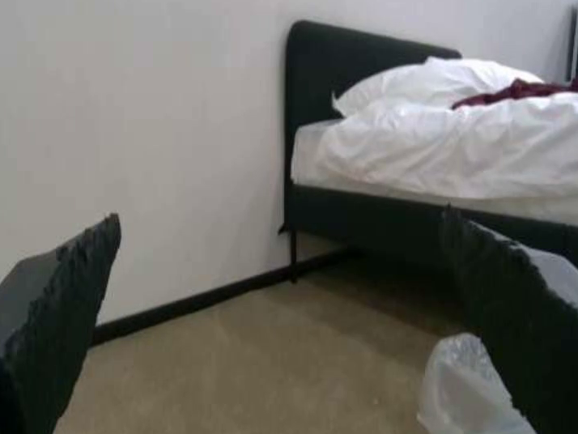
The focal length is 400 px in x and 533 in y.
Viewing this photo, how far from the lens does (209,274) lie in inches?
59.66

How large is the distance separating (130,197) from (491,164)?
3.572ft

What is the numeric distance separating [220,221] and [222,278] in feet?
0.564

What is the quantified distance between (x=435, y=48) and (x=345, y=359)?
5.631ft

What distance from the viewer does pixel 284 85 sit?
1.721 metres

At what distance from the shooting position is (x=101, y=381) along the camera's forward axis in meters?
1.055

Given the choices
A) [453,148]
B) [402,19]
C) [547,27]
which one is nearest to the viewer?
[453,148]

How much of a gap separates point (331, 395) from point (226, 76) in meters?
0.963

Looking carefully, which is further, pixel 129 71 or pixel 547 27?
pixel 547 27

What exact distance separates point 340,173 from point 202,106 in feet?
1.772

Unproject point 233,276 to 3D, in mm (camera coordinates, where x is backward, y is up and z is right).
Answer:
(-1601, -184, -229)

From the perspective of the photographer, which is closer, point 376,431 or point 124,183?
point 376,431

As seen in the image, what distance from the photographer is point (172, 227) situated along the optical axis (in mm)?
1397

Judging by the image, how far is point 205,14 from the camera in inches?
55.86

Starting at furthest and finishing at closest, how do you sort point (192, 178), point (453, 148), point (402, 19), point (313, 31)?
point (402, 19), point (313, 31), point (192, 178), point (453, 148)

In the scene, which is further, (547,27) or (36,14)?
(547,27)

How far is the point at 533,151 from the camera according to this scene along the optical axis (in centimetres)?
104.5

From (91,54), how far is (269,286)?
970 mm

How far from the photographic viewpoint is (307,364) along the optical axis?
1.160m

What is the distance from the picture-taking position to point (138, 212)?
130.7cm

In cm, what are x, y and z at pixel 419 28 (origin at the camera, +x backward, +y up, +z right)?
(-232.7, 79.8, 73.3)

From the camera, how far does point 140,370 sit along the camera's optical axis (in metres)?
1.109

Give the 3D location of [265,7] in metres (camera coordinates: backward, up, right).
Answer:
(-1.600, 0.632, -0.099)
